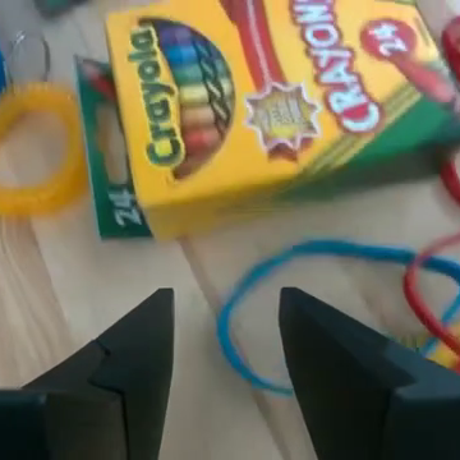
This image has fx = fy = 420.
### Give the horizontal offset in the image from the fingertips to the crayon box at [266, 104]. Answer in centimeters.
right by 1.1 centimeters

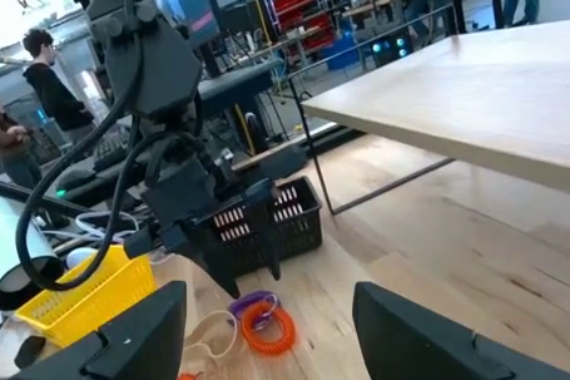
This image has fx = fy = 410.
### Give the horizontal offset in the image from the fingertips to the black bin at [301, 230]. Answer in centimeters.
right by 6.6 centimeters

